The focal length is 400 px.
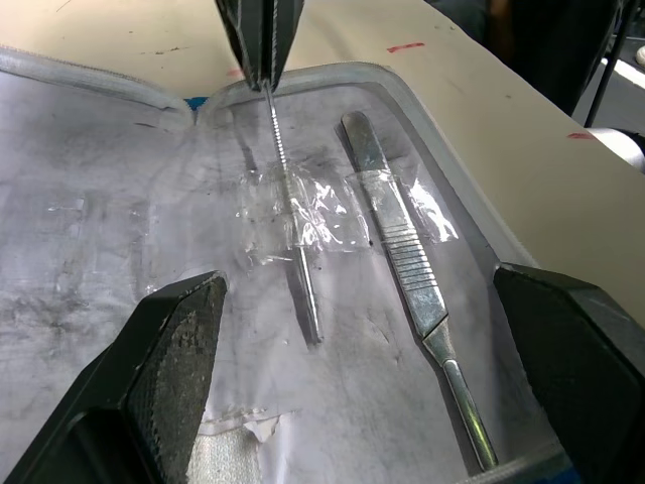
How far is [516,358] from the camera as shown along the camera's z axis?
0.09 meters

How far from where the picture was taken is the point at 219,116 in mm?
145

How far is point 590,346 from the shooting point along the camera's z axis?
2.54 inches

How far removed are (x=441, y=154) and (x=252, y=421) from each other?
9.8 cm

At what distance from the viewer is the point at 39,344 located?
0.09m

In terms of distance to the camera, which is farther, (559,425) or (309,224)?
(309,224)

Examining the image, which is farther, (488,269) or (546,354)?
(488,269)

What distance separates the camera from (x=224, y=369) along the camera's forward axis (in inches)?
3.56

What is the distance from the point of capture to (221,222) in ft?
0.38

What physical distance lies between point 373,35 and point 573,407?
19.6 centimetres

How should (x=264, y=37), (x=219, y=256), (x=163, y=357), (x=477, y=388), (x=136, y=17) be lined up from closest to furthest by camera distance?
(x=163, y=357), (x=477, y=388), (x=219, y=256), (x=264, y=37), (x=136, y=17)

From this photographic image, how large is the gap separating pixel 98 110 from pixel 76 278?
0.08 meters

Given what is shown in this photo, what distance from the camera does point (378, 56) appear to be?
0.19 m

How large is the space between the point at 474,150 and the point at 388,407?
0.10 m

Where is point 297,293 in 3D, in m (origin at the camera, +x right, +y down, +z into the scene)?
(-0.006, 0.013, 0.101)

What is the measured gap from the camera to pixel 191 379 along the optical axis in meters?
0.07

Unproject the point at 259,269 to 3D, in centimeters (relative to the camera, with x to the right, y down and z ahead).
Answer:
(-1.6, 0.7, 10.3)

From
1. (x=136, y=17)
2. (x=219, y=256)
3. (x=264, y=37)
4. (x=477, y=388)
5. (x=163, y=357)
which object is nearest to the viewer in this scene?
(x=163, y=357)

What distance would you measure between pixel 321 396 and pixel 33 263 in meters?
0.08

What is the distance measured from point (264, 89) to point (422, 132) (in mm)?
59

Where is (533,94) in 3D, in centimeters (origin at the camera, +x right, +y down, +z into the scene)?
(9.1, -6.3, 17.0)

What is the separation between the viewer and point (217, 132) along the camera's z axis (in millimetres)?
139

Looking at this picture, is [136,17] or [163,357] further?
[136,17]
